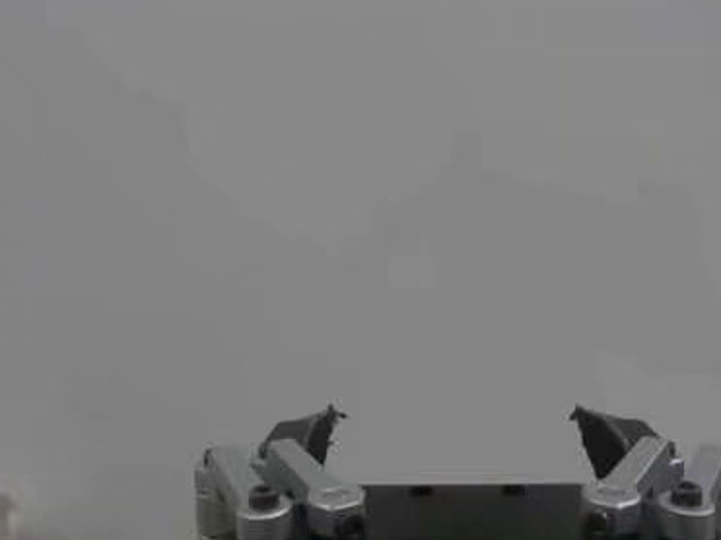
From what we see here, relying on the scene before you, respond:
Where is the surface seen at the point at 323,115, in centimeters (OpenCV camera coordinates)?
(-3.3, -14.4, 60.7)

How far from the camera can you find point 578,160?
57.6 centimetres

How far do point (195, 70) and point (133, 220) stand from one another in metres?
0.154

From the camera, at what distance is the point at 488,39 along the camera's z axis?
583 mm

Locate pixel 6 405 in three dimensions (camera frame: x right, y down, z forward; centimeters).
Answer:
(-34.2, 13.2, 65.3)

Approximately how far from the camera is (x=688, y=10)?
1.809 feet

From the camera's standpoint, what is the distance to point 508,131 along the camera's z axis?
0.584 meters

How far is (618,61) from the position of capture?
0.566 meters

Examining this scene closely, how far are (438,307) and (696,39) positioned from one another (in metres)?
0.341

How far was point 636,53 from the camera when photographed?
0.563 meters

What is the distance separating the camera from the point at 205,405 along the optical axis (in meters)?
0.629

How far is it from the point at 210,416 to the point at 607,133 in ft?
1.509

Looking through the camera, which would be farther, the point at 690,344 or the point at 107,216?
the point at 107,216

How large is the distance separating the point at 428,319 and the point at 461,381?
0.218 feet

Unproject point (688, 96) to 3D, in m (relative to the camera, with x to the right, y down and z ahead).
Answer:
(0.301, -0.160, 0.559)

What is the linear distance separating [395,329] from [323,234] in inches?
4.42

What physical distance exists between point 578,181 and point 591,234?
5.0 centimetres

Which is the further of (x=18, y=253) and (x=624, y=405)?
(x=18, y=253)

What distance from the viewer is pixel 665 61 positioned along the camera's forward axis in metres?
0.560

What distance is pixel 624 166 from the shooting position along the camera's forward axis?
0.570 m

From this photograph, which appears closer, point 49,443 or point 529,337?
point 529,337
